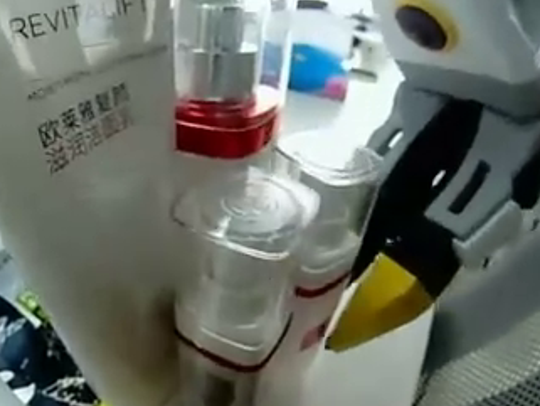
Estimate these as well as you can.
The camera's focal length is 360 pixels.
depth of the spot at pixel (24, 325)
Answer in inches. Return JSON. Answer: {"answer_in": 6.2}
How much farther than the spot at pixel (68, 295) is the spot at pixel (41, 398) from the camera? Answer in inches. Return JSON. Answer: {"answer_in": 2.6}
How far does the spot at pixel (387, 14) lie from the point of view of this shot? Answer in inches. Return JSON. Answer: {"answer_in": 5.0}
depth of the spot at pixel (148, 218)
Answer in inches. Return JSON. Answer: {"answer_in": 2.9}
